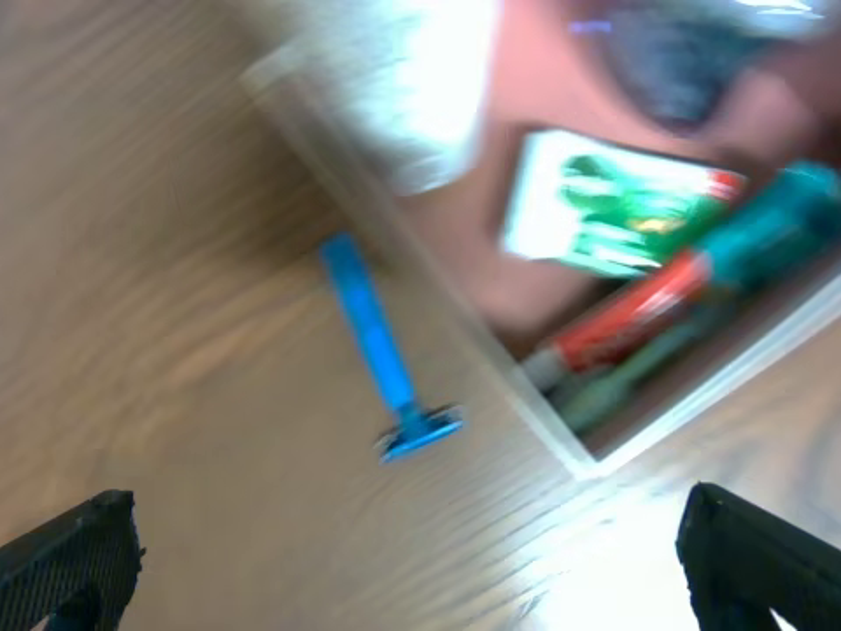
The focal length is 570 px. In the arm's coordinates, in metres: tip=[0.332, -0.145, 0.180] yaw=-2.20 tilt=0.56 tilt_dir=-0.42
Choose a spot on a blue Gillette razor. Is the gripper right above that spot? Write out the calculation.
Blue Gillette razor: at (424, 426)
Spot straight below the gripper: (443, 421)
Offset right in the picture ≈ -0.009 m
Offset up in the picture ≈ -0.003 m
Picture right, in the arm's axes = (cos(yaw), sin(yaw)) = (cos(-2.20), sin(-2.20)) = (-0.589, -0.808)
Picture up, in the arm's axes = (-sin(yaw), cos(yaw)) = (0.808, -0.589)
Move = offset right · picture right + offset up · picture up = -0.009 · (-0.589, -0.808) + (-0.003) · (0.808, -0.589) = (0.003, 0.009) m
Goal = tip + move = (0.332, -0.145) + (0.003, 0.009) = (0.335, -0.136) m
Length of the move = √(0.003² + 0.009²) = 0.009 m
Lined up (within 0.02 m)? 0.009 < 0.02, so yes
